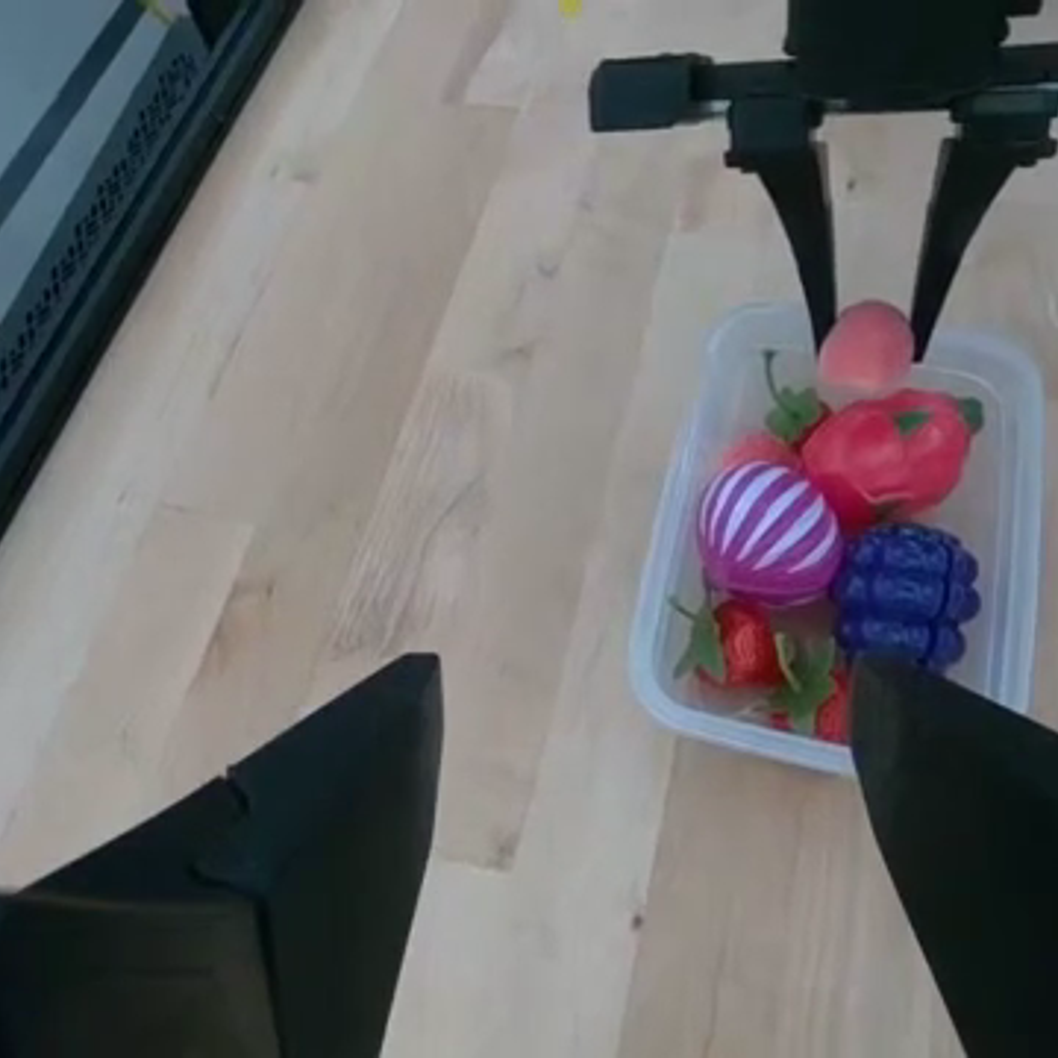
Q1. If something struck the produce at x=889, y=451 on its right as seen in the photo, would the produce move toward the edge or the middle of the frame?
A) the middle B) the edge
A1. A

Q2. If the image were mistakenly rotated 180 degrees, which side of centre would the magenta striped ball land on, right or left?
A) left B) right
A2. A

